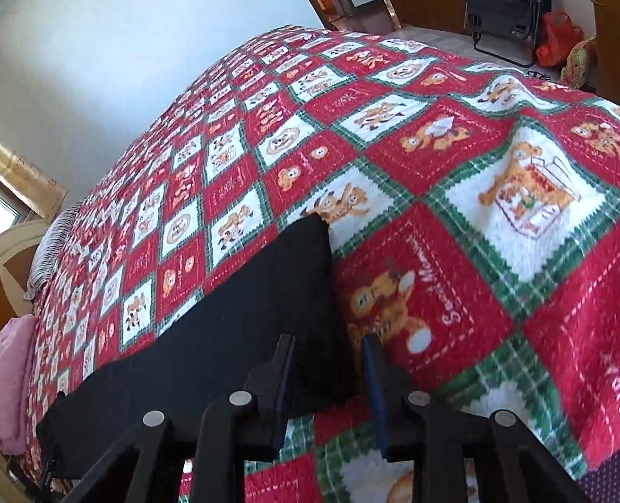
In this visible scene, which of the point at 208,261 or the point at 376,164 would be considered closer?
the point at 376,164

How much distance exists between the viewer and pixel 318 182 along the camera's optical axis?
9.73 inches

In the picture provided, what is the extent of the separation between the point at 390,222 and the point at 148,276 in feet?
1.143

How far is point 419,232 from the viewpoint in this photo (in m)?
0.140

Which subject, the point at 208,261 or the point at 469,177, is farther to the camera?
the point at 208,261

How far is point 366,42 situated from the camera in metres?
0.472

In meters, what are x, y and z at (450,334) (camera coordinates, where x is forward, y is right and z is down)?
(0.097, 0.052, 0.031)

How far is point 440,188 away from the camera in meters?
0.149

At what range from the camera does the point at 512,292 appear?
8.7cm

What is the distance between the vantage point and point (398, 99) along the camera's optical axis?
267 mm

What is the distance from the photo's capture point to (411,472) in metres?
0.074

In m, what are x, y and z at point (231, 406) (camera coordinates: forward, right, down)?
(0.069, -0.022, 0.042)

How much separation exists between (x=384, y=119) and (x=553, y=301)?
23.0 cm

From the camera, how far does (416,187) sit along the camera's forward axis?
6.44 inches

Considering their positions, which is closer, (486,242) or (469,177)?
(486,242)

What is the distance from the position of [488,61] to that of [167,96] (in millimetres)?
2306

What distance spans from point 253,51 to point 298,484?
110.9 cm
